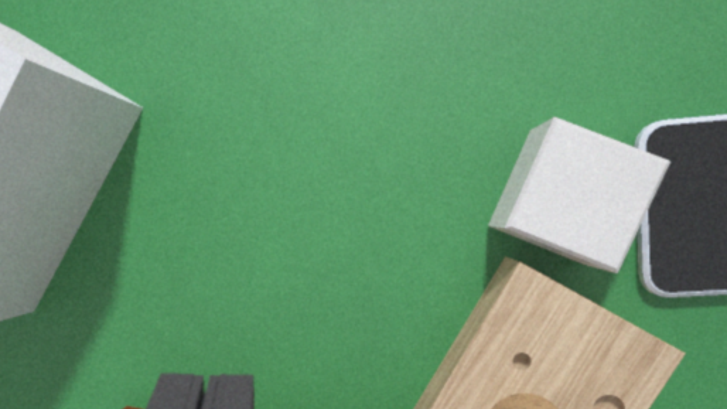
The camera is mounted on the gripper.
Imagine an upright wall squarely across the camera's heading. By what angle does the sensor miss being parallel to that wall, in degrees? 88 deg.
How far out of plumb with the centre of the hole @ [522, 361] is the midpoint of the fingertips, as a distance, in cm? 8.8cm.
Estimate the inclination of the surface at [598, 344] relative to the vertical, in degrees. 90 deg.
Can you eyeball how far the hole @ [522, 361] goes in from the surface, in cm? 0.6cm.
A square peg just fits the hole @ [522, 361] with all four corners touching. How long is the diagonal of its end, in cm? 0.7cm.
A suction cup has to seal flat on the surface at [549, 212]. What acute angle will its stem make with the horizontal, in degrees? 90 deg.
